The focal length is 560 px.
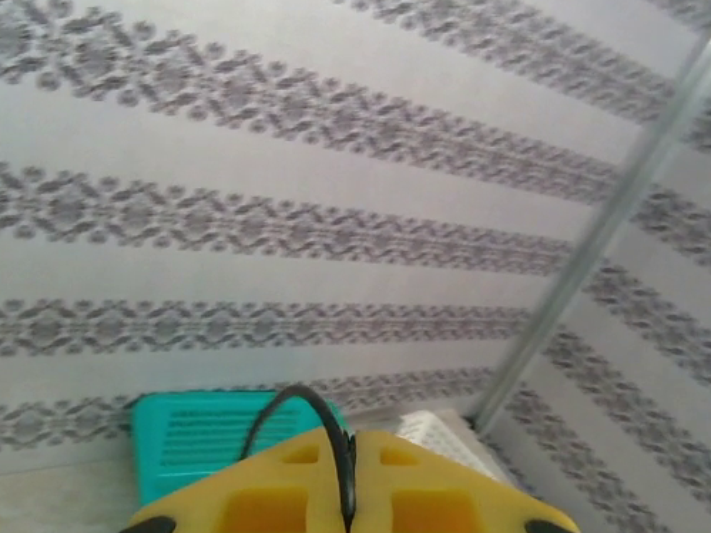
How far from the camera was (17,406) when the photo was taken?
569 millimetres

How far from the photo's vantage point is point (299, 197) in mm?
598

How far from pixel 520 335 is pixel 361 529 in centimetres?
98.2

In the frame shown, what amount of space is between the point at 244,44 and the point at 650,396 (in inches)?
29.45

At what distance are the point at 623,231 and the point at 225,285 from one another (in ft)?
2.044

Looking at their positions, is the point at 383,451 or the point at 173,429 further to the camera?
the point at 173,429

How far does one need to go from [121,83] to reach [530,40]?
0.442 meters

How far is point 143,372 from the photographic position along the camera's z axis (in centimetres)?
62.7

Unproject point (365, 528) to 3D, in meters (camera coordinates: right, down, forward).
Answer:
(0.001, 0.030, 0.065)

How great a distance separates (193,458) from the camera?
694 mm

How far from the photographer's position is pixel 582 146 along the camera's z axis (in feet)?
2.553

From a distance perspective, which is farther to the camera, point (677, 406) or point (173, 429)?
point (677, 406)

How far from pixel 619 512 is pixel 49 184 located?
0.891 metres

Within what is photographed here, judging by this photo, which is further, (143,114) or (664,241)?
(664,241)

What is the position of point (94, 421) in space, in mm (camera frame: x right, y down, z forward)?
(-296, 175, 632)

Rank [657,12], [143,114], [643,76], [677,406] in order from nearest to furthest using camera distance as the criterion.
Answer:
1. [143,114]
2. [657,12]
3. [643,76]
4. [677,406]

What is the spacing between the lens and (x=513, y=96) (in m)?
0.663

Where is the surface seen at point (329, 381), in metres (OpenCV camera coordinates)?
(-0.037, 0.164, 0.807)

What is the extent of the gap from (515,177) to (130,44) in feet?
1.665

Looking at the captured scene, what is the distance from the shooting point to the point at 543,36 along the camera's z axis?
0.632m

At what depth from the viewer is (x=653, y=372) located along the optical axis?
835 mm

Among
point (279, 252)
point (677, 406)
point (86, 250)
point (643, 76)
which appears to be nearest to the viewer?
point (86, 250)

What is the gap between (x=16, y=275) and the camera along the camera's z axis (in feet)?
1.607
